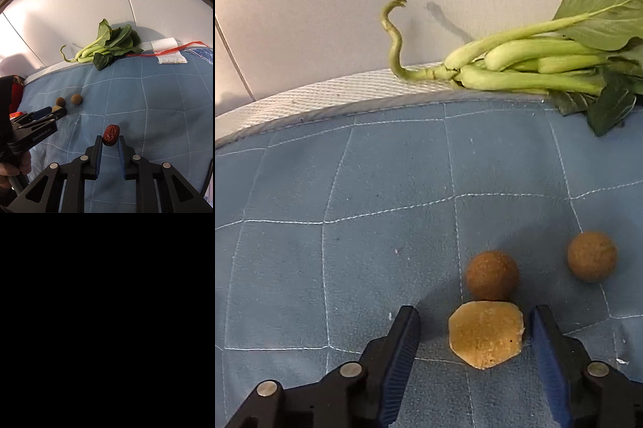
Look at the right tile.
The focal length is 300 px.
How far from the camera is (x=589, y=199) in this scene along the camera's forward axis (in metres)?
0.136

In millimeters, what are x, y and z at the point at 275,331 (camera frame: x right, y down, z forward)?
(-78, 55, 124)

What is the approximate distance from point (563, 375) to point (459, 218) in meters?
0.089

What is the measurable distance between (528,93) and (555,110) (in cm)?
2.4

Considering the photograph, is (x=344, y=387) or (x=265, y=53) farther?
(x=265, y=53)

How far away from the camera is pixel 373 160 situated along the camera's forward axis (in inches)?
6.73

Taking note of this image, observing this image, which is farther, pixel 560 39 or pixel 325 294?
pixel 560 39

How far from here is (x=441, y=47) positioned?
22.2 cm

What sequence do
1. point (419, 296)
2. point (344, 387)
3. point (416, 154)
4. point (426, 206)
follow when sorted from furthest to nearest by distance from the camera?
point (416, 154) → point (426, 206) → point (419, 296) → point (344, 387)

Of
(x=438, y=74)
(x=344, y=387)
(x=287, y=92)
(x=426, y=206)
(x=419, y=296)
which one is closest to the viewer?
(x=344, y=387)

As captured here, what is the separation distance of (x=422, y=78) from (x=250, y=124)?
15.2 centimetres

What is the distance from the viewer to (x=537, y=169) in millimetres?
152

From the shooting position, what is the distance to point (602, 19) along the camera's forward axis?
0.478ft

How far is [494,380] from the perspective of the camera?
0.103 metres

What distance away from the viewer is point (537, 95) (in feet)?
0.610

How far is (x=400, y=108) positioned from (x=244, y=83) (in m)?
0.182

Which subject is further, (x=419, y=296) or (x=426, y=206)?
(x=426, y=206)

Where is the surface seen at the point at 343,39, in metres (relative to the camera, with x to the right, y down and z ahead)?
(-0.077, -0.147, 0.213)

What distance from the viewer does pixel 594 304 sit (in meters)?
0.110

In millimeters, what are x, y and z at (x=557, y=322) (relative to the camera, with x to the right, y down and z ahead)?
(53, 45, 110)

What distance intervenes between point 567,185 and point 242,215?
19.6cm

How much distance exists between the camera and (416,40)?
0.217 m

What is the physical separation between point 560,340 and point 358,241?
0.102 meters
